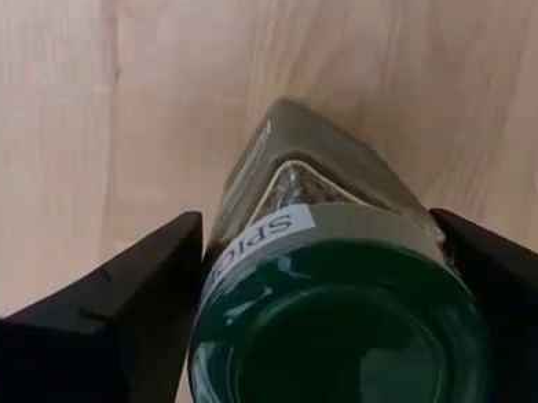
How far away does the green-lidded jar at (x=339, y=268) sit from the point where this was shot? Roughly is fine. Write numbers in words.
sixty-three millimetres

